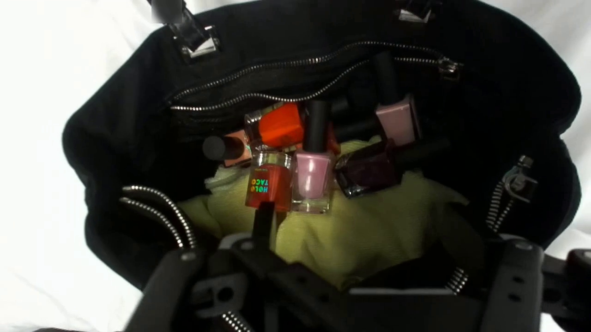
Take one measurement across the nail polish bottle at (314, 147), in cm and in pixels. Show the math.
True span ≈ 7.9 cm
Edges: (310, 212), (317, 100)
Span in pixels = √((317 - 310)² + (212 - 100)²) = 112 px
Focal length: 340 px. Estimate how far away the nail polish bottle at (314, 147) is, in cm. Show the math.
Distance = focal length × true span / span in pixels = 340 × 7.9 / 112 = 24.0 cm
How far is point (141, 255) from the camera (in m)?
0.17
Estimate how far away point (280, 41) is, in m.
0.21
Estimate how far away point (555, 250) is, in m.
0.28
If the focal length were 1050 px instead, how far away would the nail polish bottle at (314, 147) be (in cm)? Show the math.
Distance = focal length × true span / span in pixels = 1050 × 7.9 / 112 = 74.1 cm
